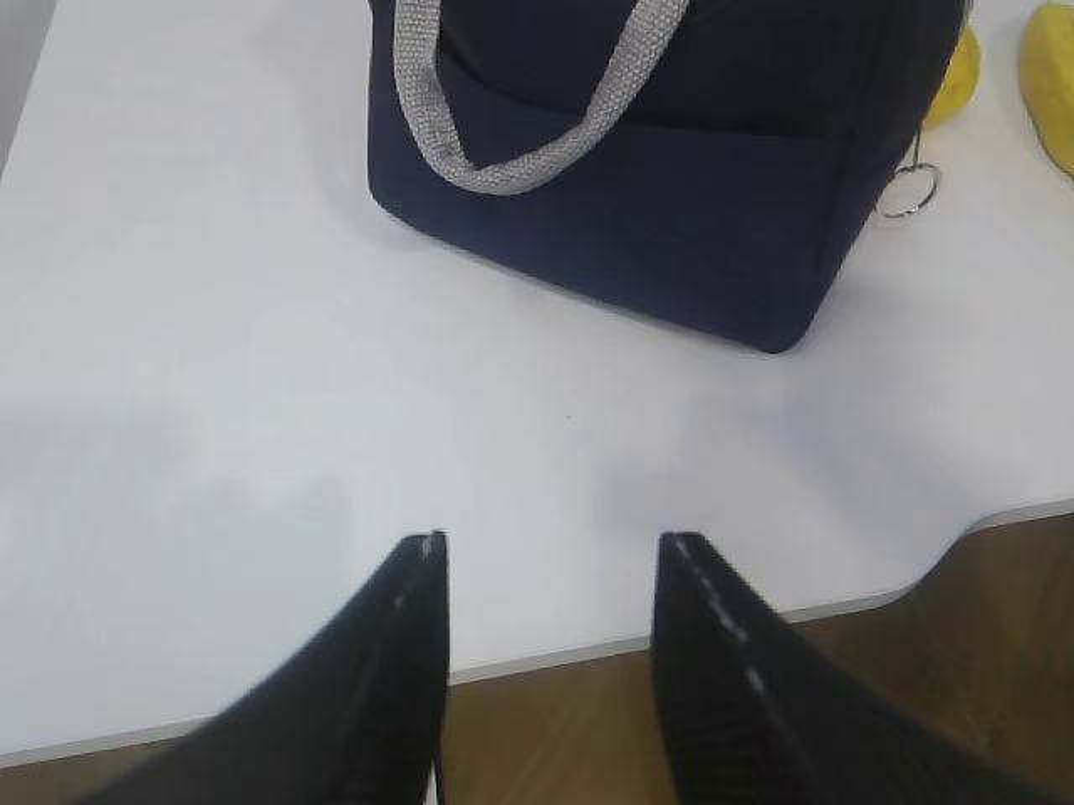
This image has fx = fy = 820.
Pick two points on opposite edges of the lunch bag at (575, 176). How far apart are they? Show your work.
Physical span ≈ 21.7 cm
Opposite edges: (368, 176), (891, 176)
Span in the image = 891 − 368 = 523 px
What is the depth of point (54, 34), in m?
0.45
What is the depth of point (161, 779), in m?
0.07
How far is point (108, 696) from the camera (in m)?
0.27
